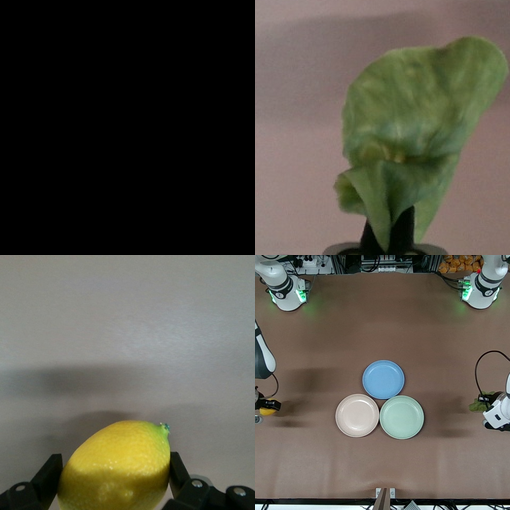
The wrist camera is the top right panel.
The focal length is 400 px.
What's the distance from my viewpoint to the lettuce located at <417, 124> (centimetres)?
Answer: 15.6 centimetres.
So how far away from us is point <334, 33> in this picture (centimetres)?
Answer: 25.9 centimetres.
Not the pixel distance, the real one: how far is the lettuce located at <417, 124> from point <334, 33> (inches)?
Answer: 5.0 inches.
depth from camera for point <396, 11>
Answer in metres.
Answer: 0.246 metres.
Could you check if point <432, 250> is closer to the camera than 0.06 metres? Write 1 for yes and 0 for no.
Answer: 0
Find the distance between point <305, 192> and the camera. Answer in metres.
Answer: 0.353 metres.
